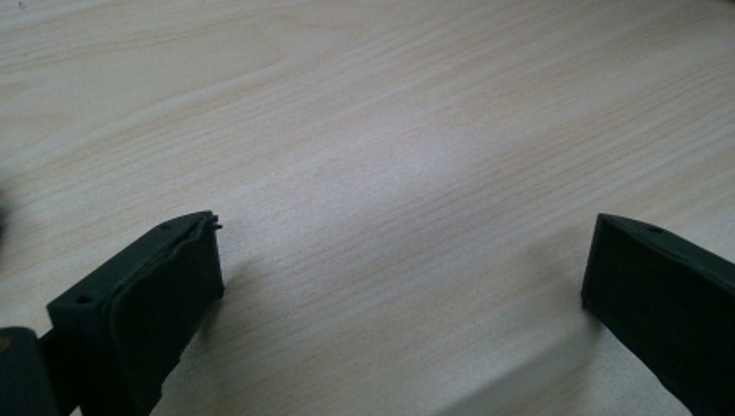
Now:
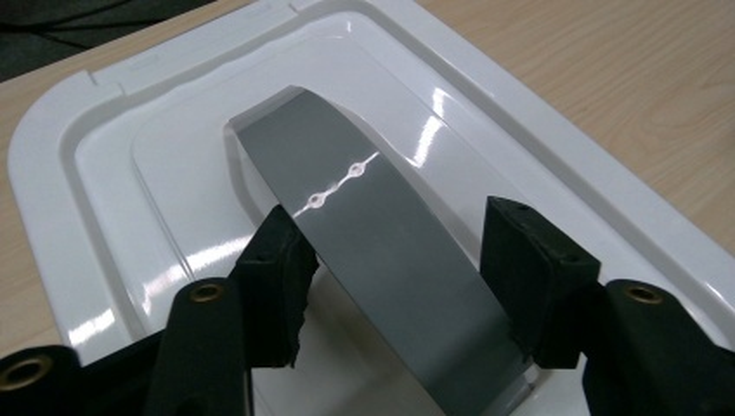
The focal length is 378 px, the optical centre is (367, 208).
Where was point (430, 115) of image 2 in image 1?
out of view
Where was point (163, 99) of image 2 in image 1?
out of view
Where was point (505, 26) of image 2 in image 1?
out of view
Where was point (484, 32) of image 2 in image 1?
out of view
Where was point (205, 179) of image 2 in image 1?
out of view
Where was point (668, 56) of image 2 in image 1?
out of view
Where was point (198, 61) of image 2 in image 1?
out of view
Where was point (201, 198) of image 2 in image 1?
out of view
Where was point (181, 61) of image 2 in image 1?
out of view
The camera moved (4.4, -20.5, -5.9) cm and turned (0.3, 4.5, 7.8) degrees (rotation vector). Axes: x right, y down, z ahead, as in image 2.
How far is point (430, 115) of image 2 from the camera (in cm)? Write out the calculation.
In image 1: out of view, so can't triangulate
Estimated depth ≈ 28.4 cm
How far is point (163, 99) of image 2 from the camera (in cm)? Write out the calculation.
In image 1: out of view, so can't triangulate
Estimated depth ≈ 29.4 cm
